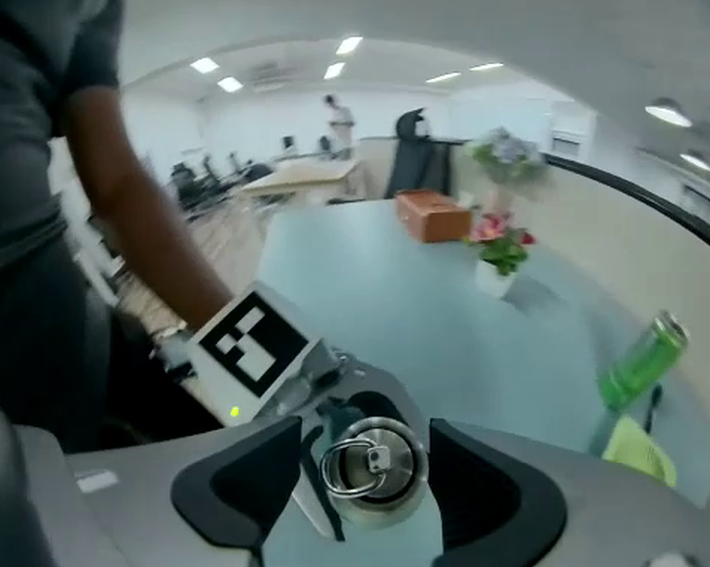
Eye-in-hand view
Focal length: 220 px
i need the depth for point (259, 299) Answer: It's 140 mm away.
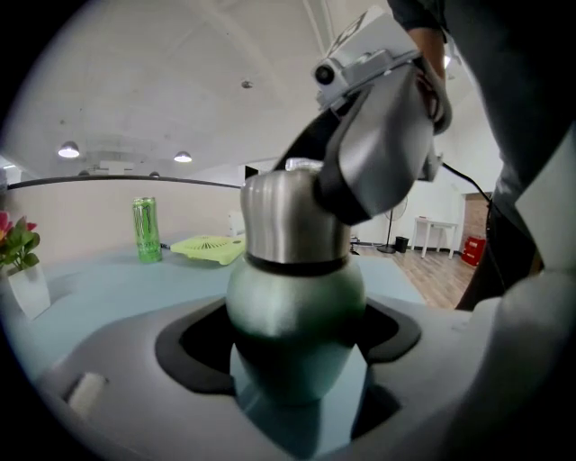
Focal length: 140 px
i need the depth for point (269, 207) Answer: It's 66 mm away.
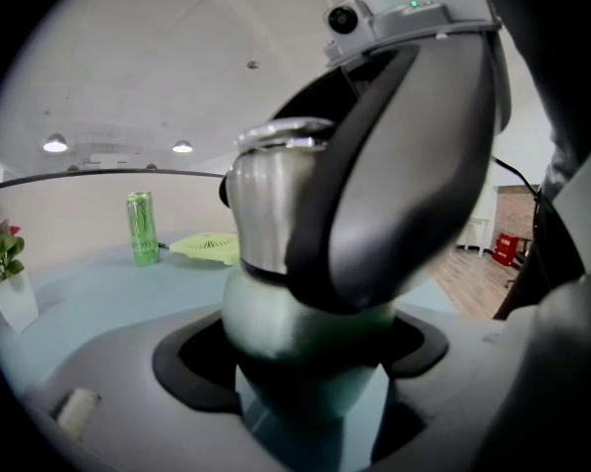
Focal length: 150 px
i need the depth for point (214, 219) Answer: It's 726 mm away.
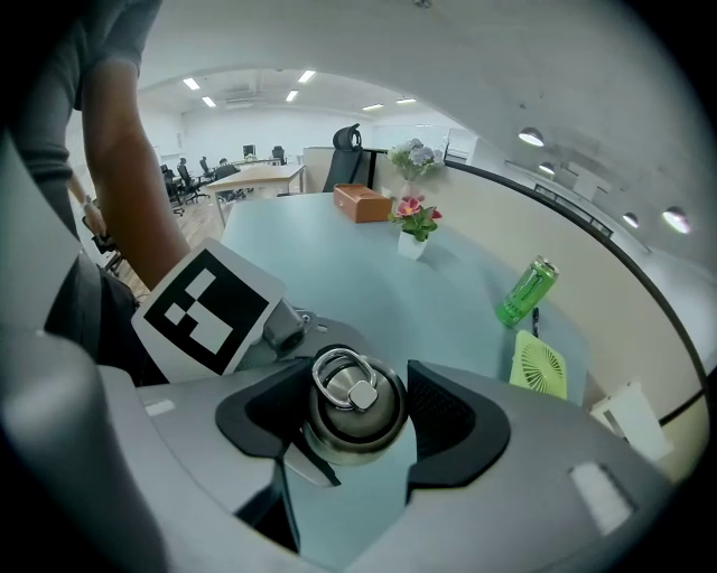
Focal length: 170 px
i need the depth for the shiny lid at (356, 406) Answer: It's 75 mm away.
